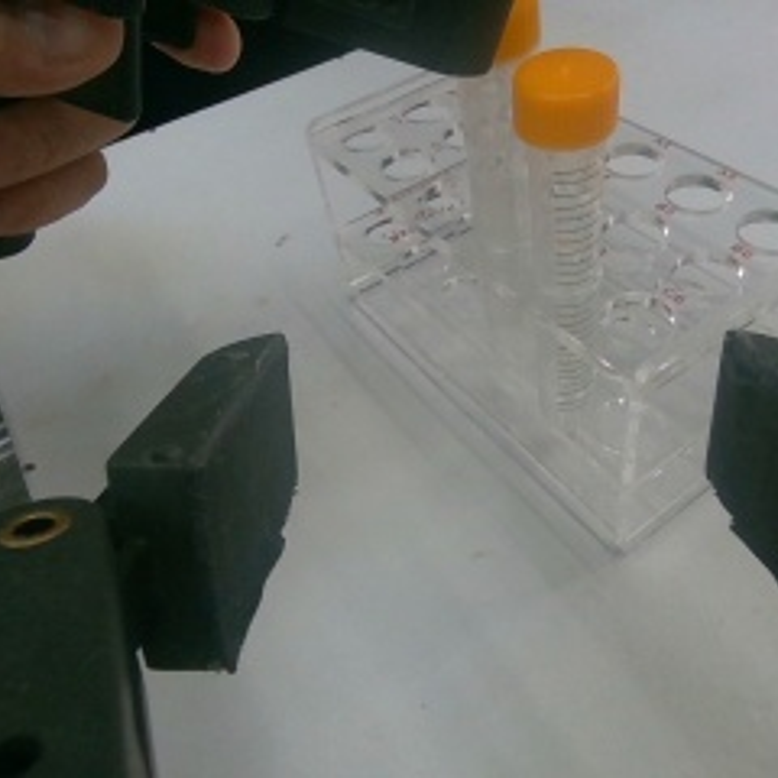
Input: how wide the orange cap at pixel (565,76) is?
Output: 1.9 cm
